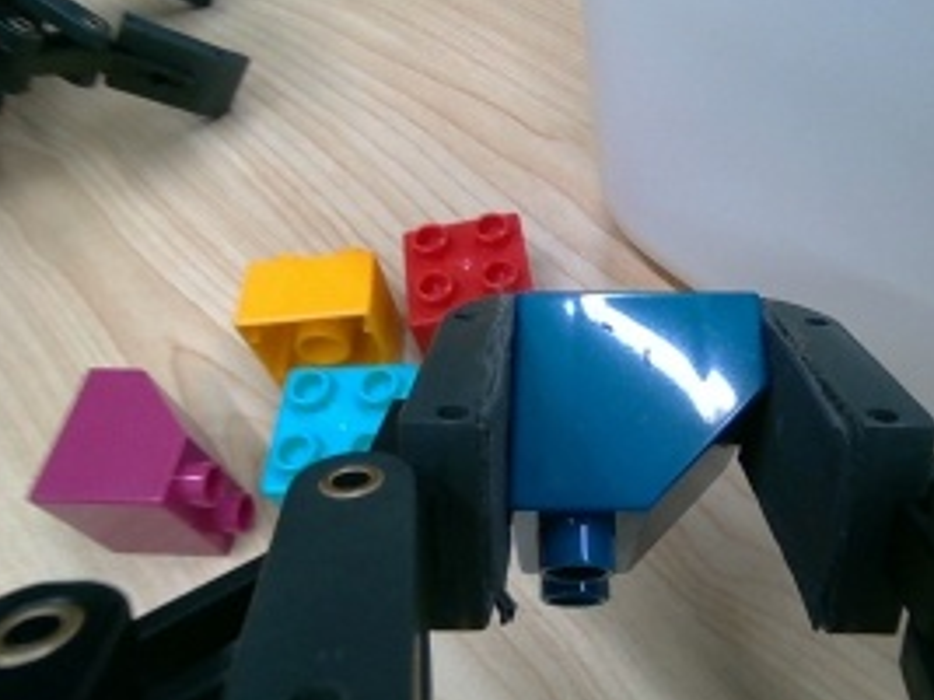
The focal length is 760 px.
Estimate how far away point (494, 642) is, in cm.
15.9
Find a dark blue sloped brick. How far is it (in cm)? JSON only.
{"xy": [620, 393], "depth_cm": 9.5}
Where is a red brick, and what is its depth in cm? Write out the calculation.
Pixel: (467, 267)
Edges: (406, 290), (530, 269)
Apparent size = √((530 - 406)² + (290 - 269)²) = 126 px
Actual size ≈ 3.1 cm
Depth = focal length × actual size / apparent size = 760 × 3.1 / 126 = 18.7 cm
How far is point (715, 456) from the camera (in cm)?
9.6
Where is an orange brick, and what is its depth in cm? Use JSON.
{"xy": [320, 309], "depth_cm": 17.4}
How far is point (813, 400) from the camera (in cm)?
8.2
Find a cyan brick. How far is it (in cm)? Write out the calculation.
Pixel: (330, 418)
Edges: (267, 498), (362, 364)
Apparent size = √((362 - 267)² + (498 - 364)²) = 164 px
Actual size ≈ 3.6 cm
Depth = focal length × actual size / apparent size = 760 × 3.6 / 164 = 16.7 cm
